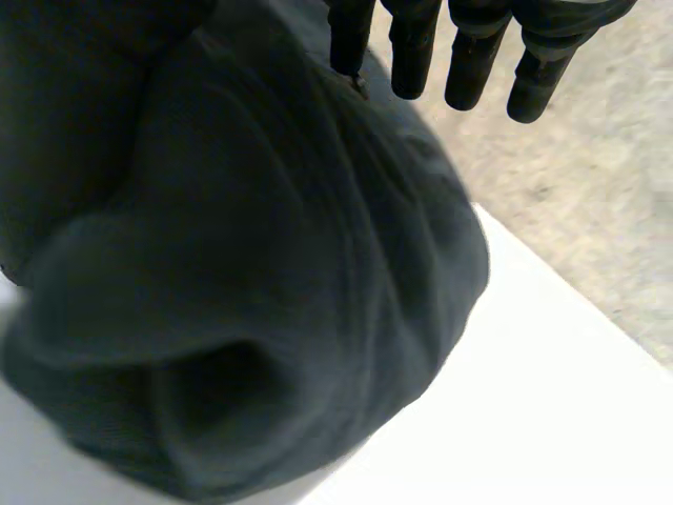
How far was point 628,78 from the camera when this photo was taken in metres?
0.535

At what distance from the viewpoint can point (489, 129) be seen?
0.624 metres

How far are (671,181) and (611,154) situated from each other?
0.077 metres

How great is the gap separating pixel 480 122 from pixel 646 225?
0.265 m

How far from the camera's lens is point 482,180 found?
638 millimetres

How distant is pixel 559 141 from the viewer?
1.907 feet

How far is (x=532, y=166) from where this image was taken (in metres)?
0.602

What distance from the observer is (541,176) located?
599 mm

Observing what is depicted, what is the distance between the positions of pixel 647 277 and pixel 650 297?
0.091 ft

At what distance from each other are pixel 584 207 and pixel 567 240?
50 mm

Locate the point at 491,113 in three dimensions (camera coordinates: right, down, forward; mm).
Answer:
(238, -204, 619)

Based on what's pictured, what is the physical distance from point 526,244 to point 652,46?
0.956ft

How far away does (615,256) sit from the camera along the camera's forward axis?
0.567 meters

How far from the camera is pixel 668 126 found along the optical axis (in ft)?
1.712

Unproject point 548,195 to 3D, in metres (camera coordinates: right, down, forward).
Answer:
(0.312, -0.078, 0.597)

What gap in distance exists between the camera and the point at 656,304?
0.551 meters

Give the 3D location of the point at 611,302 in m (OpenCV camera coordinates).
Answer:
(0.391, 0.075, 0.576)

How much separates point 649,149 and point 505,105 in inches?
7.59
